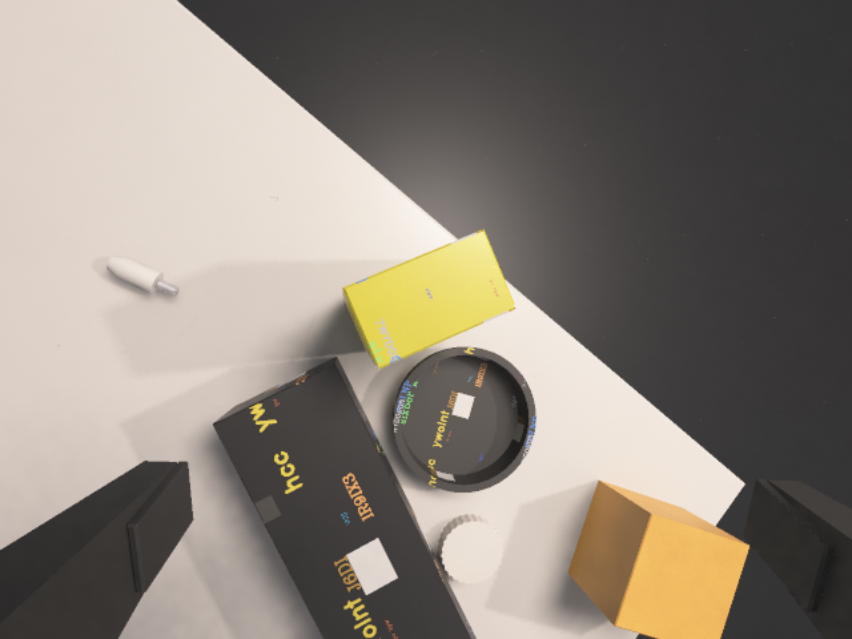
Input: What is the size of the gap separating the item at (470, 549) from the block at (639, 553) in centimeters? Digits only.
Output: 4.6
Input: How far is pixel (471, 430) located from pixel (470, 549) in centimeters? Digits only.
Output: 6.5
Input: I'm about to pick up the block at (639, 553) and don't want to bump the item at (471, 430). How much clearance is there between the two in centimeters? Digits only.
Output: 5.5
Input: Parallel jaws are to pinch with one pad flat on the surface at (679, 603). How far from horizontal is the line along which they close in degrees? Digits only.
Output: 90
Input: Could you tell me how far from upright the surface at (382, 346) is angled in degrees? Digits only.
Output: 90
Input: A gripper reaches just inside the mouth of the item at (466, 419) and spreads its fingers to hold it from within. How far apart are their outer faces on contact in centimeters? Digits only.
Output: 7.1
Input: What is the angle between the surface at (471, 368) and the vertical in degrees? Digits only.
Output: 90
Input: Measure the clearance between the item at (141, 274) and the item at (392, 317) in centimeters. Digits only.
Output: 8.6
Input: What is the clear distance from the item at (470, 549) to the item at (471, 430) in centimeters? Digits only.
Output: 1.9
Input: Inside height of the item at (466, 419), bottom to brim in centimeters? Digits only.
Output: 1.6
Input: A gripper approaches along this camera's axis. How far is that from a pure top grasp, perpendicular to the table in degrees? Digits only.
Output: 8
